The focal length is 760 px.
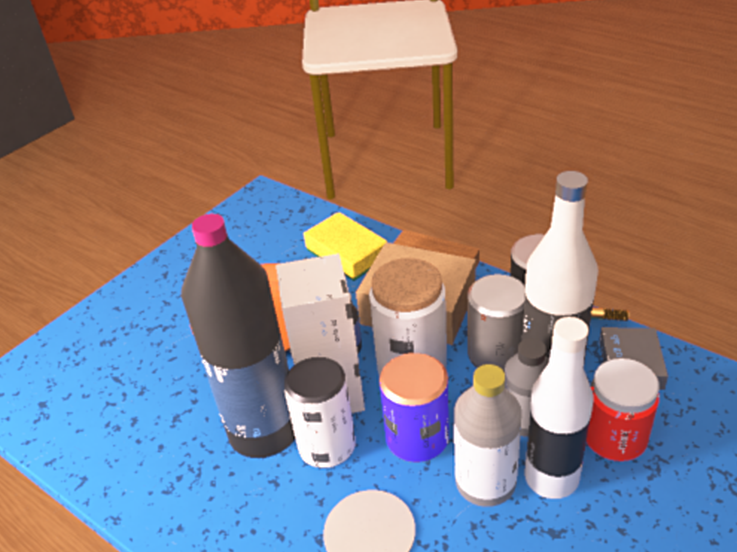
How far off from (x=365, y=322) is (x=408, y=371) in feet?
0.714

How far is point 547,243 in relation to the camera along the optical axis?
0.792 meters

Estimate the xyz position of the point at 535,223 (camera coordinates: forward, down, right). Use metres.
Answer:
(2.242, -0.155, 0.497)

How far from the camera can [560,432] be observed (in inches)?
29.23

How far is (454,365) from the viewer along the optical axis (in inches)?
38.35

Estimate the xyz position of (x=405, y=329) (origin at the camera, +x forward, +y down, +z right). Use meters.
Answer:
(0.867, 0.061, 0.043)

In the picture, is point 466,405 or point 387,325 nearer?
point 466,405

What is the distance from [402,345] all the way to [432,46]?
1469mm

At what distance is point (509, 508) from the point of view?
815 mm

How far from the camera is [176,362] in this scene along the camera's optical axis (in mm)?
1020

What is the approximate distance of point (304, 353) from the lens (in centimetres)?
84.9

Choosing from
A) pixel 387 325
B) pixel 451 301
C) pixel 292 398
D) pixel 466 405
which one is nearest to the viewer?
pixel 466 405

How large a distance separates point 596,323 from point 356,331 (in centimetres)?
32.2

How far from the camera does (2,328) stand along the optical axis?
6.860ft

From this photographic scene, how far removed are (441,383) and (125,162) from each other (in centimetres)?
215.0

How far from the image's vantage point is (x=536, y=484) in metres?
0.816
